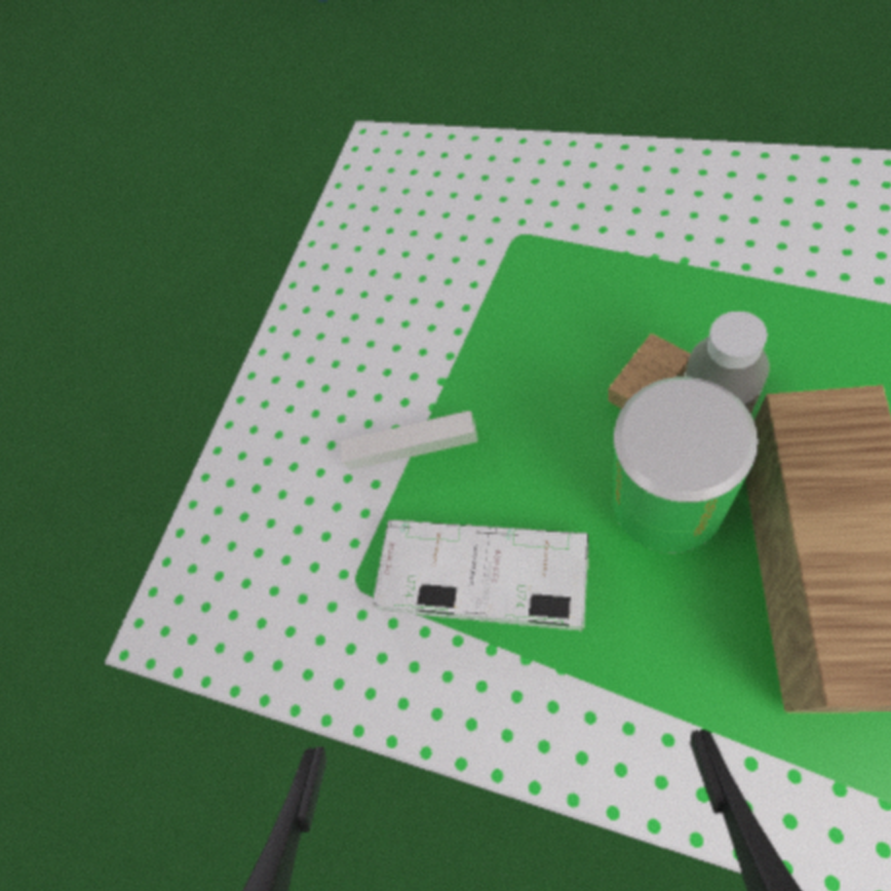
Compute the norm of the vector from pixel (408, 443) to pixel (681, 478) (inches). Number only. 8.5
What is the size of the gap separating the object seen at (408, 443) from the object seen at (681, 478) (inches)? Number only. 4.3
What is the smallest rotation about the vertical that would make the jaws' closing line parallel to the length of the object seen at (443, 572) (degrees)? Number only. 9
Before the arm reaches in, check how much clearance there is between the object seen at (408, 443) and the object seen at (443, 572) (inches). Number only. 2.1
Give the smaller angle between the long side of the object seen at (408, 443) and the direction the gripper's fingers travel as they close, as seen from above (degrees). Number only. 7
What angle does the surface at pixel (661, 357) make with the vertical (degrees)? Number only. 90
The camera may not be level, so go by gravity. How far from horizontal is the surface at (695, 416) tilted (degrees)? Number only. 0
